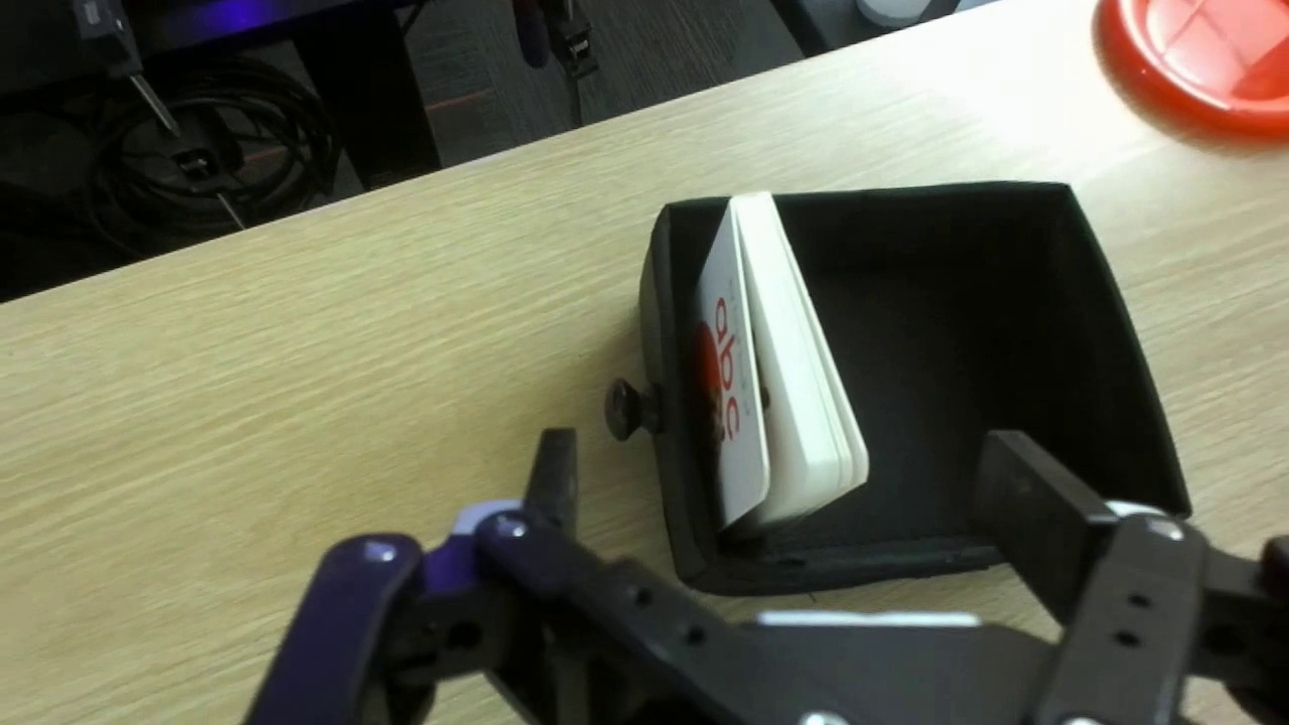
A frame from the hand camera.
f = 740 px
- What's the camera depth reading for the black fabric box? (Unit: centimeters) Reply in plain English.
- Its depth is about 32.3 centimeters.
